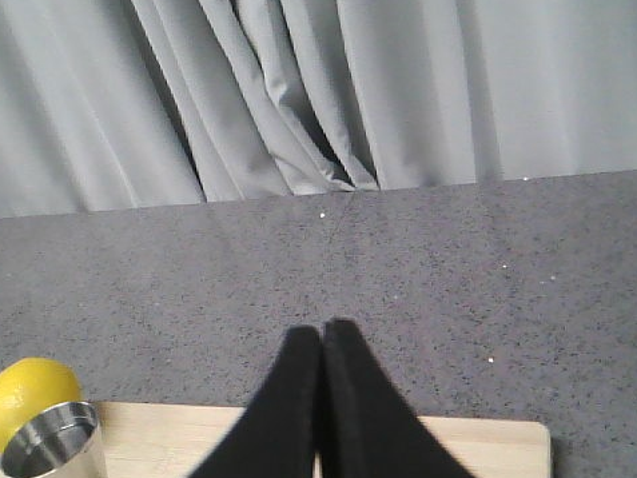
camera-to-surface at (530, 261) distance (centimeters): 55.3
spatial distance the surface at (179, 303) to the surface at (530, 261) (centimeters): 33.0
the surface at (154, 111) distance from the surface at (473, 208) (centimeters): 39.4
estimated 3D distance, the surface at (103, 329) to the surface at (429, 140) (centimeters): 38.3
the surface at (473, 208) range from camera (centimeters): 64.5
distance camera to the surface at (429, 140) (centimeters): 69.9
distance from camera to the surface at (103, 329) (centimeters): 64.6
